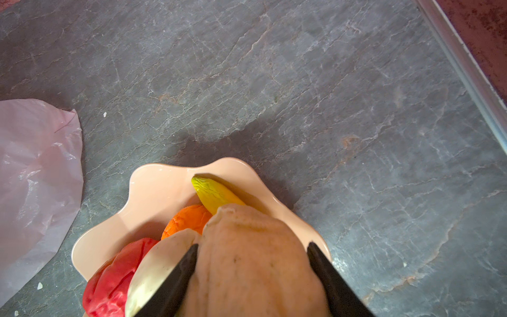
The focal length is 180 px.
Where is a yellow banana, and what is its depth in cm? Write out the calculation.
Location: (215, 195)
Opposite edges: (204, 206), (223, 185)
Apparent size = sqrt((223 - 204)^2 + (206 - 185)^2) = 28 px
Real size: about 2.5 cm
Distance from the camera = focal length * real size / apparent size = 180 * 2.5 / 28 = 16.1 cm
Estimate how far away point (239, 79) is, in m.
0.244
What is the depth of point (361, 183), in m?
0.204
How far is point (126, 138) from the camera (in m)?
0.258
